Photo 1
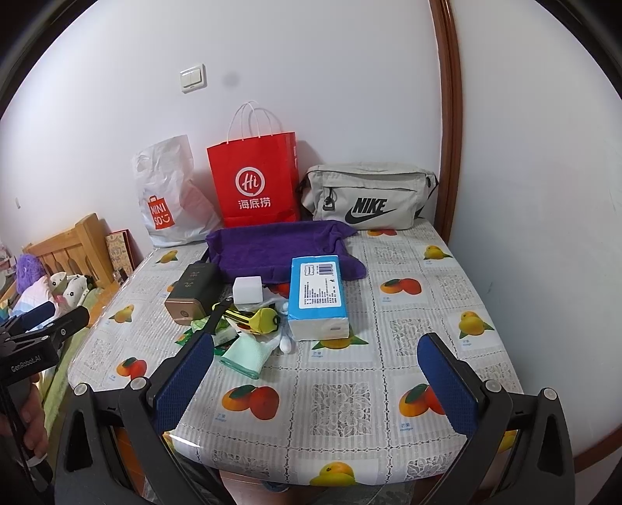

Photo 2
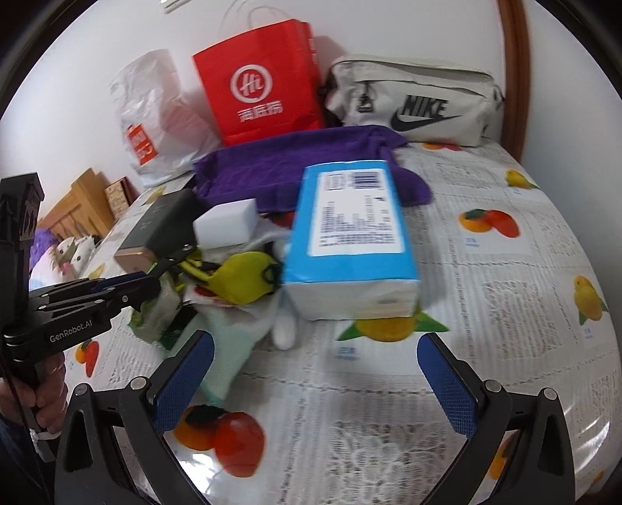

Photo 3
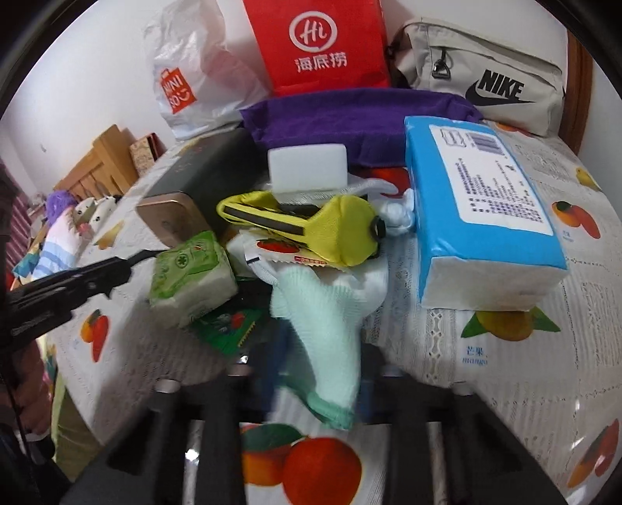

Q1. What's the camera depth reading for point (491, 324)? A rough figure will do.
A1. 117 millimetres

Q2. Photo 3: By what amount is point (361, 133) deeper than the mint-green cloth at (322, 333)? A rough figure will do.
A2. 103 millimetres

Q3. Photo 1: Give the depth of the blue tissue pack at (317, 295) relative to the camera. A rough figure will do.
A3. 374 millimetres

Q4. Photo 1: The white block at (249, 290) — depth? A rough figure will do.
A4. 389 millimetres

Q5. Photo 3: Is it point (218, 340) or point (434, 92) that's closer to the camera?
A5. point (218, 340)

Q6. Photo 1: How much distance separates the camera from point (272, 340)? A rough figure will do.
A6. 370 millimetres

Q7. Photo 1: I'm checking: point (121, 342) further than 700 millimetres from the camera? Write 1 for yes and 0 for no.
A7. 0

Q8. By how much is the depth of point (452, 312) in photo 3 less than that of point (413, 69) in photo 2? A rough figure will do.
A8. 175 millimetres

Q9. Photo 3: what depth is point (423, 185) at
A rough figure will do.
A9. 120 millimetres

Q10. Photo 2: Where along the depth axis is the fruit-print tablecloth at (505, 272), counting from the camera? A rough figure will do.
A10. 181 millimetres

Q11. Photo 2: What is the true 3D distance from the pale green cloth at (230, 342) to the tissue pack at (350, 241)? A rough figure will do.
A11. 117 millimetres

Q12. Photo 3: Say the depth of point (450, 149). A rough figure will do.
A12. 131 millimetres

